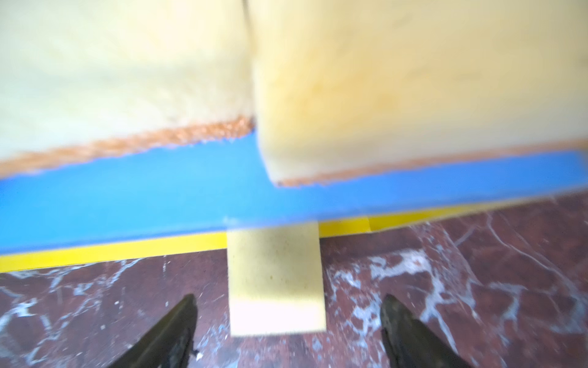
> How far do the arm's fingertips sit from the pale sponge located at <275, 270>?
5.5 centimeters.
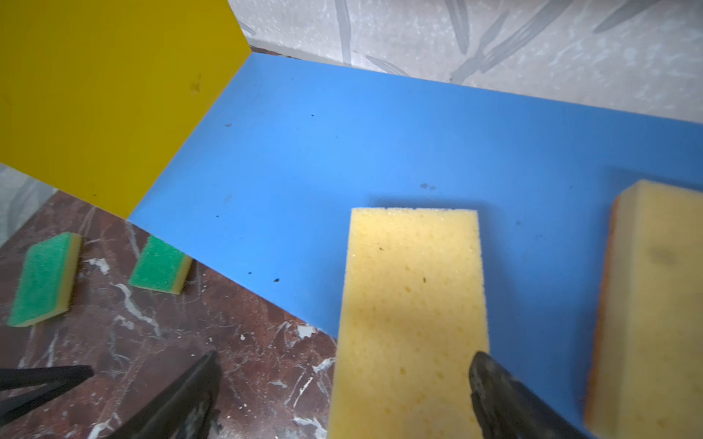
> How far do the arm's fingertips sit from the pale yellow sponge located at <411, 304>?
4.5 centimeters.
